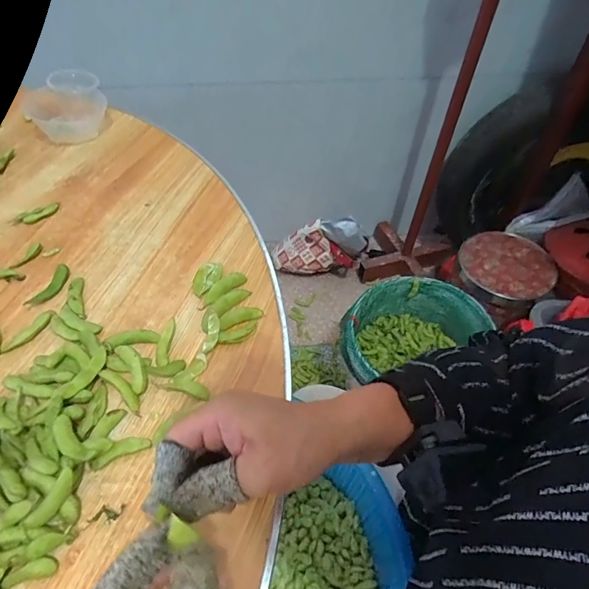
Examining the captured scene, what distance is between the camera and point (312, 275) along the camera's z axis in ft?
4.607

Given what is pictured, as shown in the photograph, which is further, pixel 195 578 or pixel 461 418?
pixel 461 418

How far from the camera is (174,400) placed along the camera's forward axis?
334mm

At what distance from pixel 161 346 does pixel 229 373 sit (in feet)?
0.221

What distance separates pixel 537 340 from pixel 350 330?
21.92 inches

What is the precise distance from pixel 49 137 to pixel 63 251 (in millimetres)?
246

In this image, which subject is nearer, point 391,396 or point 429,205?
point 391,396

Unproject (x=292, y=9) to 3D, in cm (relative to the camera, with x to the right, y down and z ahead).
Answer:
(-0.5, -72.5, 103.4)

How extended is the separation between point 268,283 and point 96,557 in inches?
10.51

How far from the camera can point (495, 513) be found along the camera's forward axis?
0.724 ft

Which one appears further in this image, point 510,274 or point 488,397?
point 510,274

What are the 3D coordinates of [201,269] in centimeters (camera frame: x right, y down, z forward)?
(-10.0, -2.7, 42.4)

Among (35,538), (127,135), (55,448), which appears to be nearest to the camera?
(35,538)

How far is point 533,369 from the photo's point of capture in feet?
0.933

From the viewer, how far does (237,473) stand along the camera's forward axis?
0.213 metres

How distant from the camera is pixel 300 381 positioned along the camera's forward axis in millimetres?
1166

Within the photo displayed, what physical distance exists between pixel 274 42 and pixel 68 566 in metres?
1.364

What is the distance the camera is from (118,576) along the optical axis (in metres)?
0.172

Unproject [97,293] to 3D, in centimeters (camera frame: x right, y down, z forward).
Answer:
(-20.3, -0.1, 40.7)

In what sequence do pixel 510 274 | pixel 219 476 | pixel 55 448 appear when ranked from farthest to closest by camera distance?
1. pixel 510 274
2. pixel 55 448
3. pixel 219 476

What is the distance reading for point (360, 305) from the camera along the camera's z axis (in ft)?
2.906

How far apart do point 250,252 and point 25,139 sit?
0.421 metres

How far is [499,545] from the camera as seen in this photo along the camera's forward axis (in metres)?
0.215
